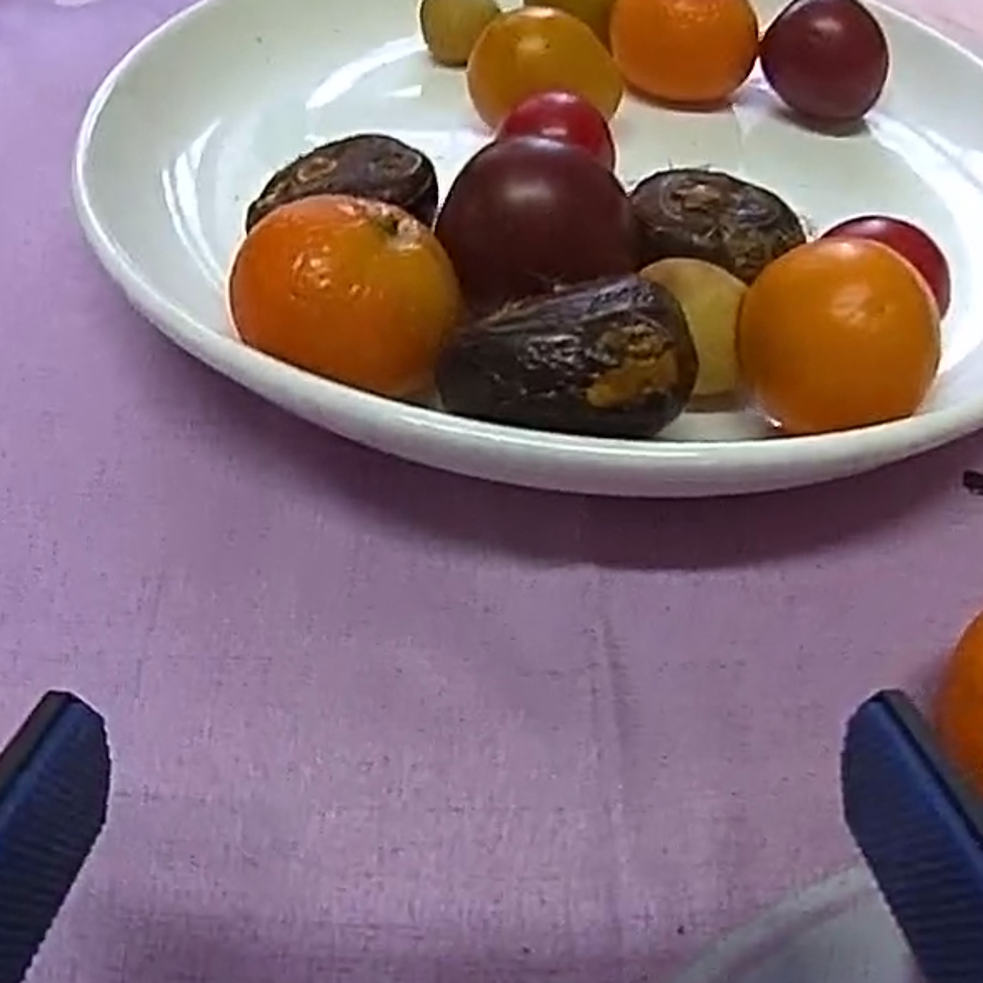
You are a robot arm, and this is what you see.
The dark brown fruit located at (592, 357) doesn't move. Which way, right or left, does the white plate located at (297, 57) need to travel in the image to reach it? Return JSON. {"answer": "right"}
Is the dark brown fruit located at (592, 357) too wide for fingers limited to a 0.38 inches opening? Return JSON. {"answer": true}
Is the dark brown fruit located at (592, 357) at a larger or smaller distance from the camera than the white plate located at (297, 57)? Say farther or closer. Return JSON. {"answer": "closer"}
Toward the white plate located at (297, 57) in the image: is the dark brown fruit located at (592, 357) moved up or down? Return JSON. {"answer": "up"}
